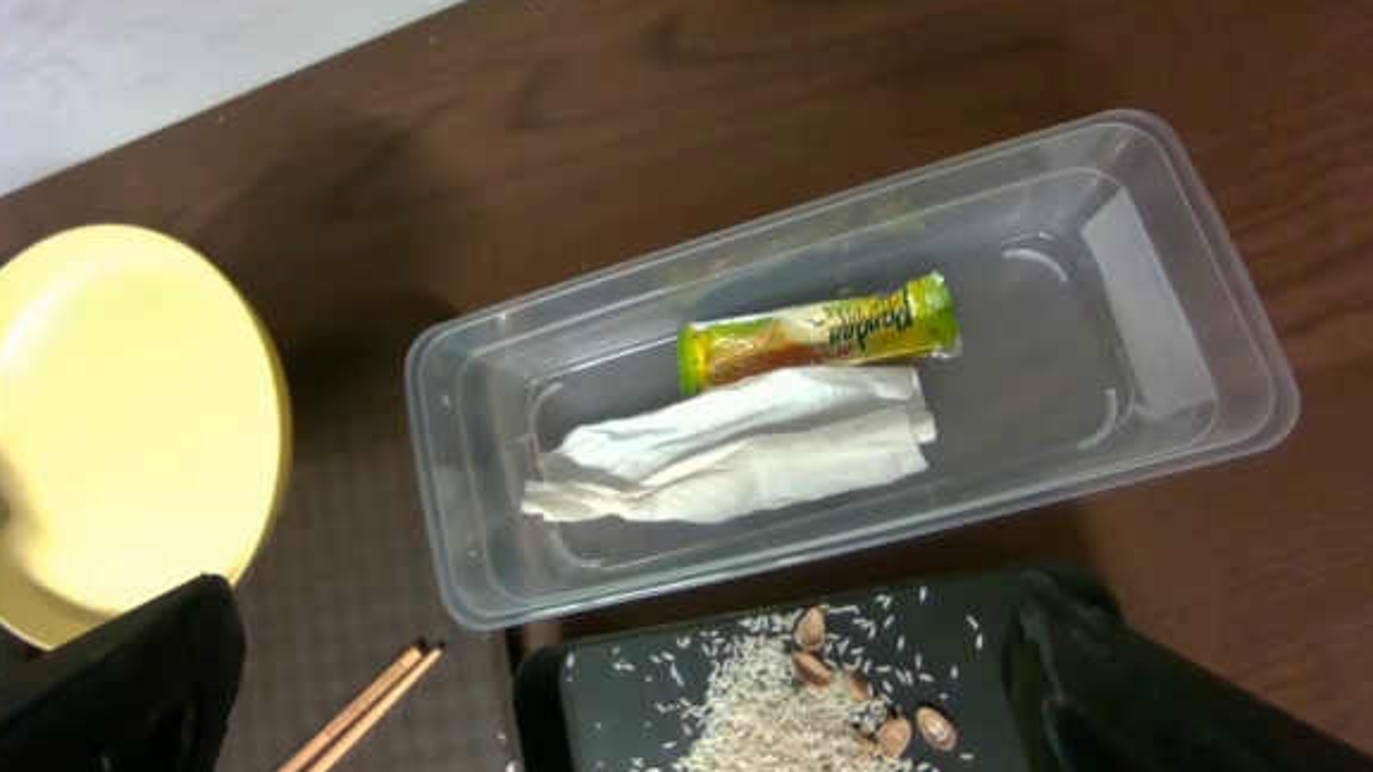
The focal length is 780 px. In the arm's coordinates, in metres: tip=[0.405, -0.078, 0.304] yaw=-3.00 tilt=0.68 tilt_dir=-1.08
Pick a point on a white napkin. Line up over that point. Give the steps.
White napkin: at (806, 434)
Spot straight below the gripper: (777, 554)
Offset right in the image ≈ 0.016 m
Offset up in the image ≈ 0.055 m
Image right, in the arm's axes = (cos(yaw), sin(yaw)) = (cos(-3.00), sin(-3.00)) = (-0.990, -0.141)
Image up, in the arm's axes = (-sin(yaw), cos(yaw)) = (0.141, -0.990)
Move = offset right × image right + offset up × image up = 0.016 × (-0.990, -0.141) + 0.055 × (0.141, -0.990) = (-0.008, -0.057) m
New position = tip + move = (0.405, -0.078) + (-0.008, -0.057) = (0.397, -0.135) m
Distance to move = √((-0.008)² + (-0.057)²) = 0.058 m
Already lined up (within 0.02 m)? 0.058 ≥ 0.02, so no
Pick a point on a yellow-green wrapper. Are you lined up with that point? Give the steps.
Yellow-green wrapper: at (897, 322)
Spot straight below the gripper: (777, 554)
Offset right in the image ≈ 0.060 m
Offset up in the image ≈ 0.108 m
Image right, in the arm's axes = (cos(yaw), sin(yaw)) = (cos(-3.00), sin(-3.00)) = (-0.990, -0.141)
Image up, in the arm's axes = (-sin(yaw), cos(yaw)) = (0.141, -0.990)
Move = offset right × image right + offset up × image up = 0.060 × (-0.990, -0.141) + 0.108 × (0.141, -0.990) = (-0.044, -0.115) m
New position = tip + move = (0.405, -0.078) + (-0.044, -0.115) = (0.361, -0.193) m
Distance to move = √((-0.044)² + (-0.115)²) = 0.123 m
Lined up (within 0.02 m)? 0.123 ≥ 0.02, so no
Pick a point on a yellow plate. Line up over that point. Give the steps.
Yellow plate: at (108, 425)
Spot straight below the gripper: (777, 554)
Offset right in the image ≈ -0.296 m
Offset up in the image ≈ 0.057 m
Image right, in the arm's axes = (cos(yaw), sin(yaw)) = (cos(-3.00), sin(-3.00)) = (-0.990, -0.141)
Image up, in the arm's axes = (-sin(yaw), cos(yaw)) = (0.141, -0.990)
Move = offset right × image right + offset up × image up = -0.296 × (-0.990, -0.141) + 0.057 × (0.141, -0.990) = (0.301, -0.015) m
New position = tip + move = (0.405, -0.078) + (0.301, -0.015) = (0.706, -0.093) m
Distance to move = √(0.301² + (-0.015)²) = 0.301 m
Already lined up (within 0.02 m)? 0.301 ≥ 0.02, so no
